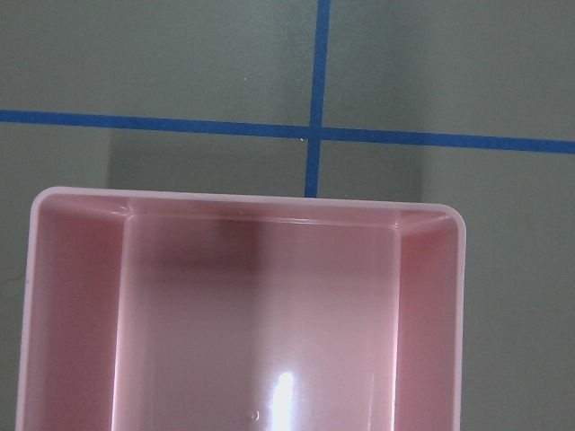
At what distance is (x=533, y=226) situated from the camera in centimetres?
33.2

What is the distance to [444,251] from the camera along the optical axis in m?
0.254

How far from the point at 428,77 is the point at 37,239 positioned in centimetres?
30.4

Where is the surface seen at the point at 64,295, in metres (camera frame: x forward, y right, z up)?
(0.267, -0.145, -0.053)

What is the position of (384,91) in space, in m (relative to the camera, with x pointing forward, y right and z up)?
(0.338, 0.078, 0.100)

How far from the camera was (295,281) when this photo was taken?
13.09 inches

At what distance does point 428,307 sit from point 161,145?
240mm

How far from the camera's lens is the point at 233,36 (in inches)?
13.53

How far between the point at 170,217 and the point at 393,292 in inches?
7.45

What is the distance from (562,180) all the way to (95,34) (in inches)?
15.80

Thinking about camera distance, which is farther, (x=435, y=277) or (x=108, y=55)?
(x=108, y=55)

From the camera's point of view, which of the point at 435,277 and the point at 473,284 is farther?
the point at 473,284

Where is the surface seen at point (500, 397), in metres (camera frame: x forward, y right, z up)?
(0.328, 0.168, -0.145)

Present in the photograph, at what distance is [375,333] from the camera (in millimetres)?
329

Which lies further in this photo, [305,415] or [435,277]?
[305,415]

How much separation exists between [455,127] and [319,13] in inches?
5.72

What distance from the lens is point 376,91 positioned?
0.338 meters

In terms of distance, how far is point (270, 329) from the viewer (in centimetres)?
33.1

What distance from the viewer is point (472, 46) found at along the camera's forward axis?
338 mm

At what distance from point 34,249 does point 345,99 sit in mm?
245

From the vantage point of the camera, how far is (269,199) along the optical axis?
0.776 ft
